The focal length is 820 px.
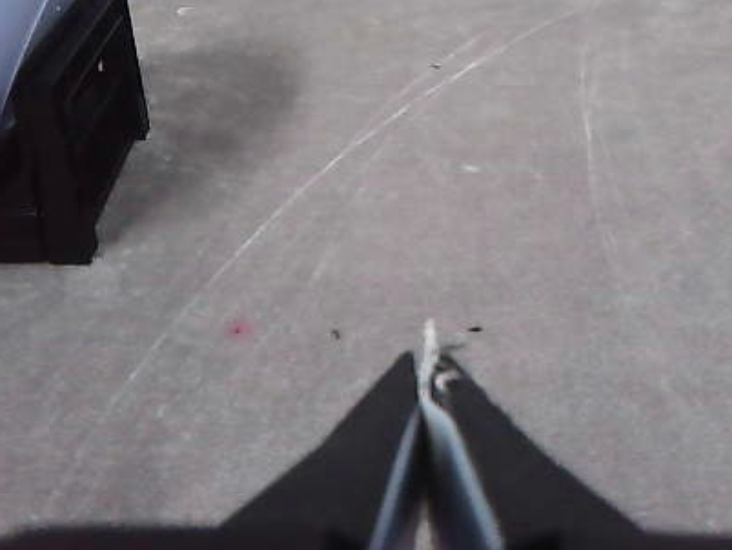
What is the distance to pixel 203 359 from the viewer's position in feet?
1.00

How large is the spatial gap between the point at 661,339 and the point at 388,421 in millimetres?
233

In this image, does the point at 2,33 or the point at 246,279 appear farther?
the point at 246,279

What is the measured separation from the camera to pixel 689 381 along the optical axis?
0.29 m

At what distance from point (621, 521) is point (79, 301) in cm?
28.2

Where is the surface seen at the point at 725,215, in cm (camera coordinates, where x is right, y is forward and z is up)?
(16.9, 37.6, 2.8)

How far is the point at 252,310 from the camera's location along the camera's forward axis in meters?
0.33

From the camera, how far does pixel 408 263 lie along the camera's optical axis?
34.9cm

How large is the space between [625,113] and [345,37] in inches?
7.74

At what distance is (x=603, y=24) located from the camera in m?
0.57

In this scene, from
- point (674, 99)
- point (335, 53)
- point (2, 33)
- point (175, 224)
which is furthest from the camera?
point (335, 53)

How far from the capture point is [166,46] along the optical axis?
0.53m

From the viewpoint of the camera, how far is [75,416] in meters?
0.28

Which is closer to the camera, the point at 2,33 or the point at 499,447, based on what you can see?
the point at 499,447

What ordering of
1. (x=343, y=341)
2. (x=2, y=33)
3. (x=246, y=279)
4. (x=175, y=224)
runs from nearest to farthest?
(x=2, y=33)
(x=343, y=341)
(x=246, y=279)
(x=175, y=224)

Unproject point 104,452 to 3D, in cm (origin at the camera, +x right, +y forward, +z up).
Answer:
(-8.2, 27.2, -5.5)

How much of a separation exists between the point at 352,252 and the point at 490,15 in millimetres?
302

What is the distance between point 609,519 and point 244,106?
0.41 metres

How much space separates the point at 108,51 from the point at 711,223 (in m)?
0.29

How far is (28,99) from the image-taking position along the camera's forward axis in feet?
1.00

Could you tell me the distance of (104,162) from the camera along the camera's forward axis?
0.39m

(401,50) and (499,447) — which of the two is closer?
(499,447)

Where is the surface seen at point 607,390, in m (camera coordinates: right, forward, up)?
(0.085, 0.289, -0.041)
